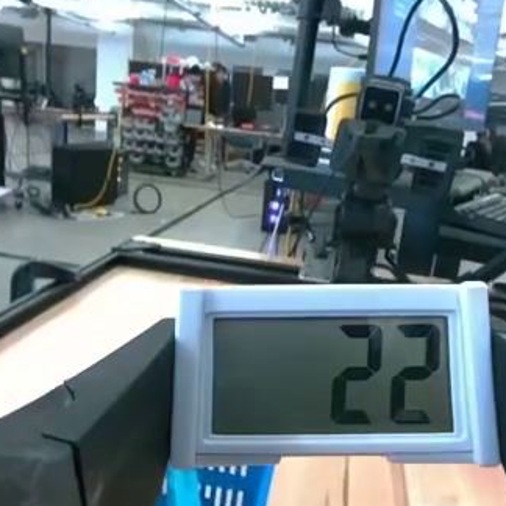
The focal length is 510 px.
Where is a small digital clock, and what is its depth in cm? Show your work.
Location: (330, 369)
Edge pixels: (176, 377), (491, 373)
Apparent size = √((491 - 176)² + (377 - 373)²) = 315 px
Physical size ≈ 5.8 cm
Distance = focal length × physical size / apparent size = 510 × 5.8 / 315 = 9.4 cm
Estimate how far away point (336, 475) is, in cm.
37.8
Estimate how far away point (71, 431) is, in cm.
6.0
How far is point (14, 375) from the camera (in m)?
0.46
